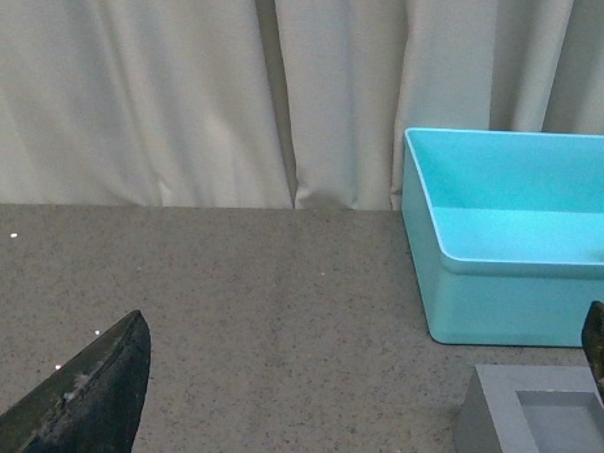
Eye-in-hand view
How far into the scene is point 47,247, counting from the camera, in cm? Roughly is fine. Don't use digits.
fifty-six centimetres
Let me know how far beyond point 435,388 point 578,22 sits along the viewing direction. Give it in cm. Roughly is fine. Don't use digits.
thirteen centimetres
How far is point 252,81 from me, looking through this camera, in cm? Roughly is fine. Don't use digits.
fifty-four centimetres
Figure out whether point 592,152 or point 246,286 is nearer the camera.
point 246,286
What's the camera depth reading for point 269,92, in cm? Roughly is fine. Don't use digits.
fifty-five centimetres
